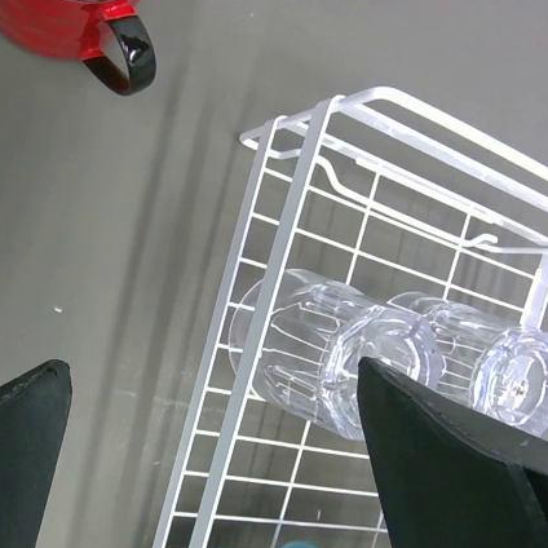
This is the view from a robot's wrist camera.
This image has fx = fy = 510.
Nudging the red mug at (53, 26) so it sits further from the image's vertical centre line means moving it which way, right or left?
Answer:
left
On a centred gripper, which side is a bumper pad against the black handle at (131, 34) least needed, right or left?
Answer:
right
If someone wants to set a spoon beside the red mug at (53, 26) on the side opposite the gripper, which side, left or right, in the camera's view should they use?
Answer:
left
